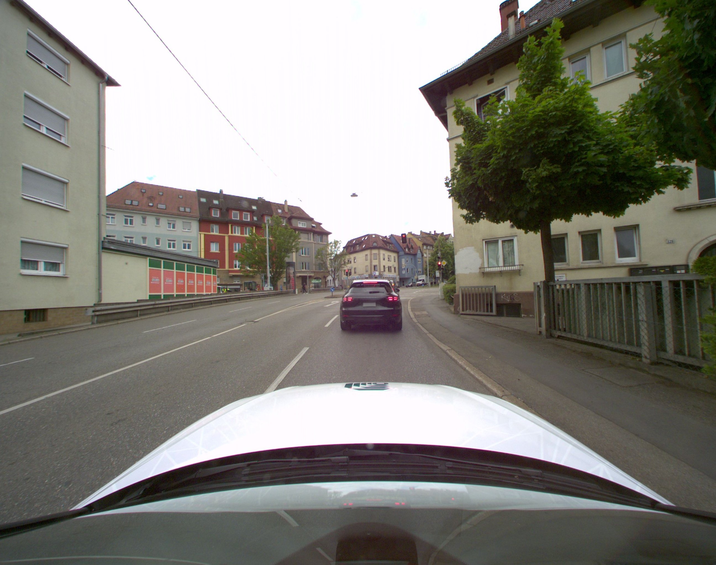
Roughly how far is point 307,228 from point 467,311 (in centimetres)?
5448

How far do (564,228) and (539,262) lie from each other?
134 cm

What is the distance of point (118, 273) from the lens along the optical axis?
47.3 ft

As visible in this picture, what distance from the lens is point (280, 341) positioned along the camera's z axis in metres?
7.14

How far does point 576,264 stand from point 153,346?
12.9 metres

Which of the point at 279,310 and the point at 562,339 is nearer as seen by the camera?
the point at 562,339

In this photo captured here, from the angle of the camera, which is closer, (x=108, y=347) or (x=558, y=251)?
(x=108, y=347)

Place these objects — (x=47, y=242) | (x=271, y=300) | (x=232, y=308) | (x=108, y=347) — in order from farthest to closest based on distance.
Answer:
1. (x=271, y=300)
2. (x=232, y=308)
3. (x=47, y=242)
4. (x=108, y=347)

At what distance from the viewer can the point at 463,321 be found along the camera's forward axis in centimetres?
916

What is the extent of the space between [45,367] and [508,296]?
12.8 m

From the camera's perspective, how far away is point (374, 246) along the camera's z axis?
74.4 meters

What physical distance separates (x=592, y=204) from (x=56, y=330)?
16624mm

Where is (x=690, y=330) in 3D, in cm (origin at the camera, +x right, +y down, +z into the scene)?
(396, 59, 323)

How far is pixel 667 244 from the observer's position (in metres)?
7.80

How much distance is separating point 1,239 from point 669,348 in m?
18.3

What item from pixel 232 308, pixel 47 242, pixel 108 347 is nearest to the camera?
pixel 108 347

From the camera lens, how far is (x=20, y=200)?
10289 millimetres

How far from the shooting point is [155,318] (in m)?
13.3

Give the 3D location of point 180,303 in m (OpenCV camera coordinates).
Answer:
(-11.19, 1.35, 16.39)

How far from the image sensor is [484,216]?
688 cm

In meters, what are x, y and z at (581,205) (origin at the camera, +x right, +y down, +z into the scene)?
(4.49, -1.53, 5.50)

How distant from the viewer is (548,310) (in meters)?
5.77

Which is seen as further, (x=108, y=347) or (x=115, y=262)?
(x=115, y=262)
